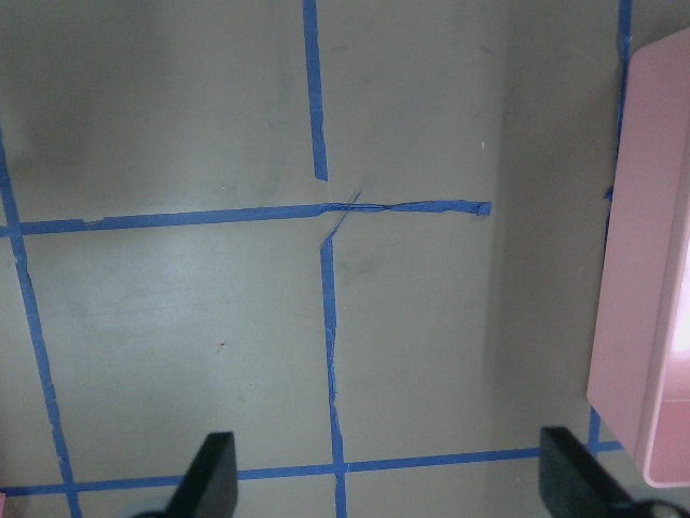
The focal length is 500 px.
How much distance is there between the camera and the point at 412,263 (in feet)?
1.34

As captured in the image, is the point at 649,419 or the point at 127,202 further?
the point at 127,202

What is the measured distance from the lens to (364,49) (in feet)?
1.21

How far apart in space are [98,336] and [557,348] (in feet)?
1.27

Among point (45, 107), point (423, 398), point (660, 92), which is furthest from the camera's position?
point (423, 398)

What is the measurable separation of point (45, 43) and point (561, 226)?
0.41 meters

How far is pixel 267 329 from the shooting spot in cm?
41.7

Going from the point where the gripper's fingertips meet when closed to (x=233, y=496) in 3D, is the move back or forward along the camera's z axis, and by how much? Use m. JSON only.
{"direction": "back", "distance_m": 0.018}

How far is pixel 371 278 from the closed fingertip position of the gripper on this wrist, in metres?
0.25

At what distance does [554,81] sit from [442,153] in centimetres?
9.9

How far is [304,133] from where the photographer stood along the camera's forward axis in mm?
380

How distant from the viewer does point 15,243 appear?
391mm

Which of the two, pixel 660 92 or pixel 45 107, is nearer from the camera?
pixel 660 92

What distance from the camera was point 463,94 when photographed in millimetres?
379

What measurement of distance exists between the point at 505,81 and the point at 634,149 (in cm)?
10.9

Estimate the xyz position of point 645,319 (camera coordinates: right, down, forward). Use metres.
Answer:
(0.213, 0.042, 0.355)

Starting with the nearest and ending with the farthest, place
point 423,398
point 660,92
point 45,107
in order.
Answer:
point 660,92
point 45,107
point 423,398

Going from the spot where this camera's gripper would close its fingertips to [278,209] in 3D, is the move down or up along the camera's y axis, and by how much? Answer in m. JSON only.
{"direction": "up", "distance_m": 0.098}

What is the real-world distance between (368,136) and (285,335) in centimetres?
17.5

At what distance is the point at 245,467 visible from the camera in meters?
0.45

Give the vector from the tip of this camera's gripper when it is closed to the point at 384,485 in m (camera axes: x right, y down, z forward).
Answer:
(0.022, 0.147, 0.297)

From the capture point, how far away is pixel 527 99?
1.252 feet

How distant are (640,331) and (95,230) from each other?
16.43 inches

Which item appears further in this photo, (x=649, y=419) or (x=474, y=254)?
(x=474, y=254)

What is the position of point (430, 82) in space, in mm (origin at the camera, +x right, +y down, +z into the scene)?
(63, -134, 376)

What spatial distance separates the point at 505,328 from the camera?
0.43 m

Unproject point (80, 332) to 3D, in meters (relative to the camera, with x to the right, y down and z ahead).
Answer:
(-0.219, 0.059, 0.411)
